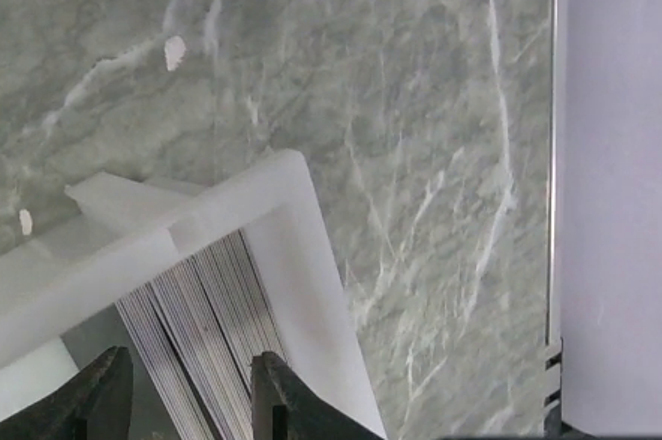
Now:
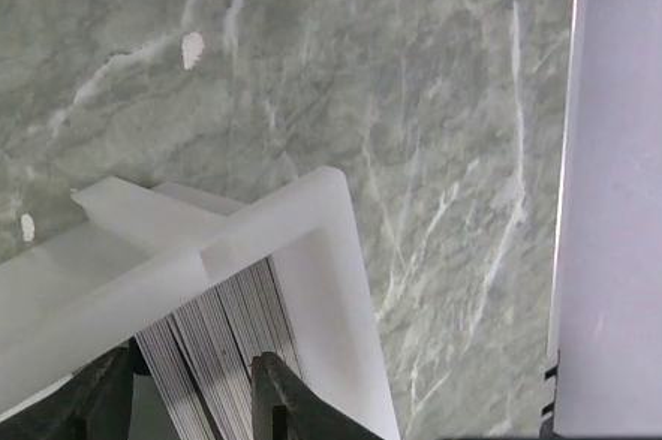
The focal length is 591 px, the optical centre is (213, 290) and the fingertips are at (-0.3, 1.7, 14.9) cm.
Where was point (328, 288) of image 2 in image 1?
[299, 263]
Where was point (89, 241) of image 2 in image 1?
[83, 233]
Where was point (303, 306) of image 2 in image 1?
[278, 281]
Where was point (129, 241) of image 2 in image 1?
[115, 229]
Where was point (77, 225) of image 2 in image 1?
[71, 218]
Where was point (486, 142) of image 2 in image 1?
[469, 132]
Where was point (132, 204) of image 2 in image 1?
[117, 193]
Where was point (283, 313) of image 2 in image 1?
[260, 288]
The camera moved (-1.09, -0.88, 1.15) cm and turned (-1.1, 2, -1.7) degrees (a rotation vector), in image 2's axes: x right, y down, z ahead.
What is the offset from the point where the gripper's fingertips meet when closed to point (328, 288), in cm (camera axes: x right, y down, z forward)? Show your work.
Same point in image 1: (299, 263)
Lens distortion: small
Corrected for the turn = (299, 263) rotated by (1.1, -2, 1.7) degrees = (279, 254)
Shift in x = 279 - 328 = -49 px
Pixels from centre = 279 - 213 = 66 px
Depth = (focal length * move right - pixels from centre * move ahead) / shift = (591 * (-1.09) - 66 * 1.15) / (-49) = (-644.19 - 75.9) / (-49) = -720.09 / (-49) = 14.7 cm
Right of the camera = (x - centre x) * depth / focal length = (328 - 213) * 14.7 / 591 = 2.9 cm
Down from the camera = (y - centre y) * depth / focal length = (288 - 290) * 14.7 / 591 = 0.0 cm
Offset = (right, down, depth) - fingertips = (2.9, 0.0, 14.7) - (-0.3, 1.7, 14.9) = (3.2, -1.7, -0.2) cm
Between the fingers? maybe
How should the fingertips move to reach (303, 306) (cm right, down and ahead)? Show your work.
Same point in image 1: (278, 281)
Lens distortion: small
Corrected for the turn = (278, 281) rotated by (1.1, -2, 1.7) degrees = (258, 271)
Shift in x = 258 - 303 = -45 px
Pixels from centre = 258 - 213 = 45 px
Depth = (focal length * move right - pixels from centre * move ahead) / shift = (591 * (-1.09) - 45 * 1.15) / (-45) = (-644.19 - 51.75) / (-45) = -695.94 / (-45) = 15.5 cm
Right of the camera = (x - centre x) * depth / focal length = (303 - 213) * 15.5 / 591 = 2.4 cm
Down from the camera = (y - centre y) * depth / focal length = (306 - 290) * 15.5 / 591 = 0.4 cm
Offset = (right, down, depth) - fingertips = (2.4, 0.4, 15.5) - (-0.3, 1.7, 14.9) = (2.7, -1.3, 0.6) cm
Between the fingers? maybe
